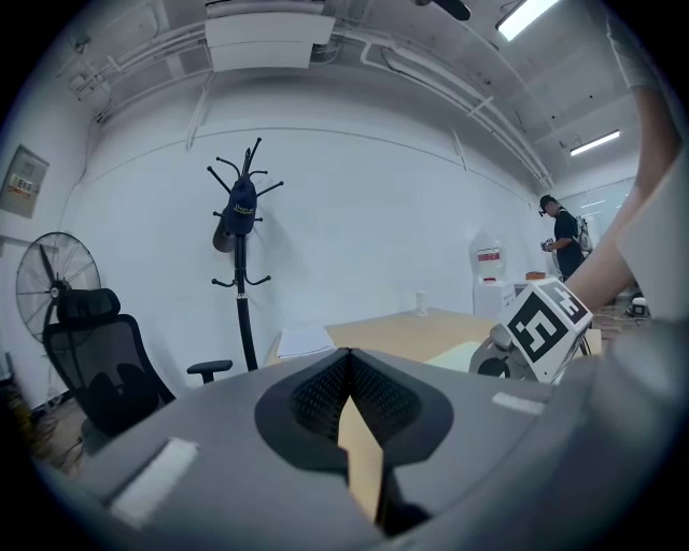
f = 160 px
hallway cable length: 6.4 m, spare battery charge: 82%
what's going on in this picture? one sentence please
it's a fisheye view from a gripper in a white-walled room, with a table ahead, an office chair and big fan on the left, and someone standing in the background on the right.
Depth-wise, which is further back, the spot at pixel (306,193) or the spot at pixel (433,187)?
spot at pixel (433,187)
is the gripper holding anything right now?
nothing that i can see
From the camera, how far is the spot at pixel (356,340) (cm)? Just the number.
64.7
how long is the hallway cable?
6.4 m
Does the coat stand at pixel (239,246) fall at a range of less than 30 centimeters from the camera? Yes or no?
no
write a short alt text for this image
wide-angle gripper view of a workspace with a table, a black chair and a person's arm beside a cube with black and white markers.
